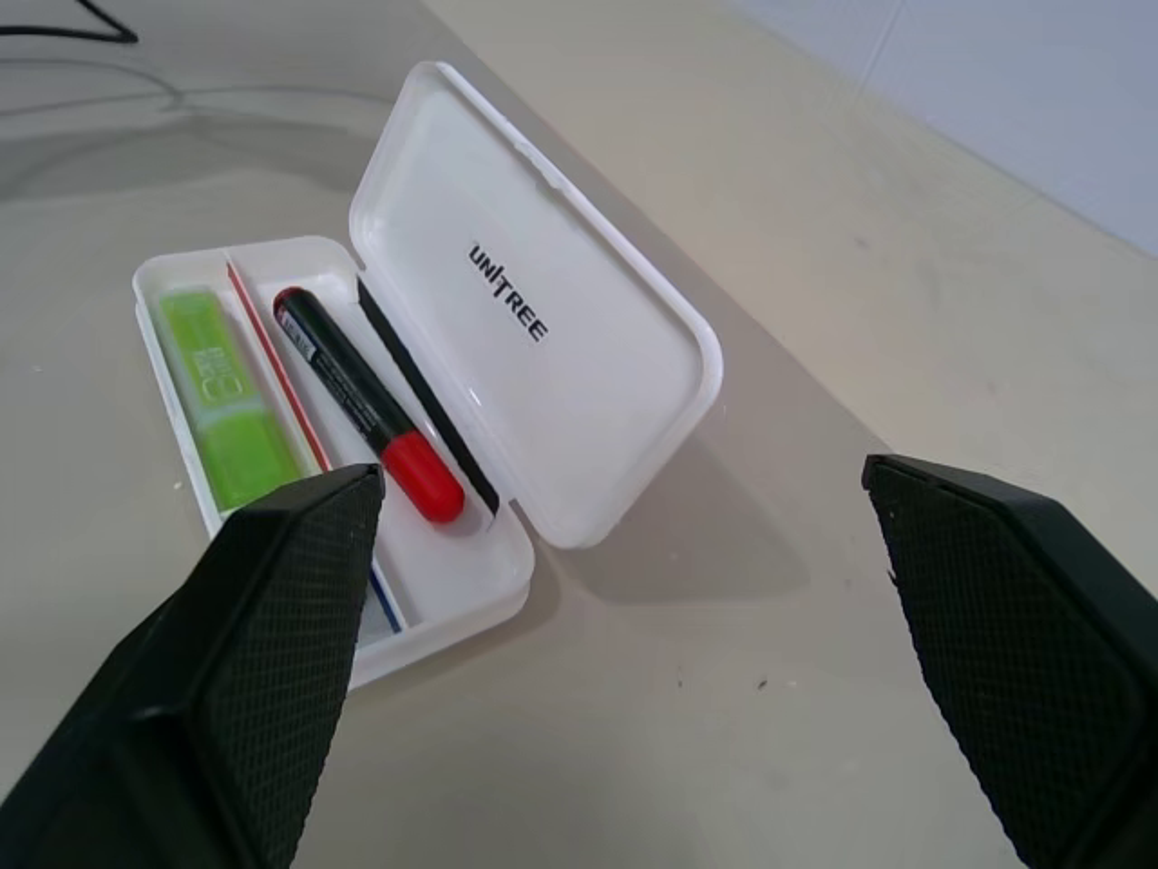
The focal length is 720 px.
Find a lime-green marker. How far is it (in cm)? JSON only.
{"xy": [246, 457], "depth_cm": 22.6}
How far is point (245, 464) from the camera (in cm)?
22.3
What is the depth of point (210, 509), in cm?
21.5
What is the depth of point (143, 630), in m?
0.06
